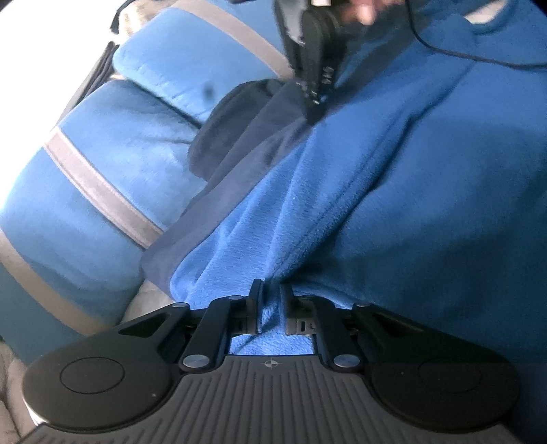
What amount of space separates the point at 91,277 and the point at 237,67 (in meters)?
0.426

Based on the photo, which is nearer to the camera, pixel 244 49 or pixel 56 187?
pixel 56 187

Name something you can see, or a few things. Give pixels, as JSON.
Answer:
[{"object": "navy band", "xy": [228, 200]}]

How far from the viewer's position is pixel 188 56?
35.6 cm

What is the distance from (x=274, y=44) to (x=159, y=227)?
399 mm

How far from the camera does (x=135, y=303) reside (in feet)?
1.156

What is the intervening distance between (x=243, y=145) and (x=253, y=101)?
0.316 ft

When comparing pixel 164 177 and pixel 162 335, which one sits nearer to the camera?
pixel 162 335

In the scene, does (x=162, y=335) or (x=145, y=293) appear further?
(x=145, y=293)

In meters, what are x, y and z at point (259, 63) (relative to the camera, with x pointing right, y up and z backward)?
(-0.022, 0.308, -0.396)

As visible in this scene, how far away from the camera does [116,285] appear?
1.125ft

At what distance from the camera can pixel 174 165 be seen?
0.361 meters

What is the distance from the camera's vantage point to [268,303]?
13.3 cm

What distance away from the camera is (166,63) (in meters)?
0.348

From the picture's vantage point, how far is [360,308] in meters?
0.090

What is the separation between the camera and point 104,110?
1.076 ft

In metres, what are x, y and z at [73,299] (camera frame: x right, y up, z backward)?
(-0.308, -0.107, -0.298)

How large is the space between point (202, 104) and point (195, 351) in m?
0.415
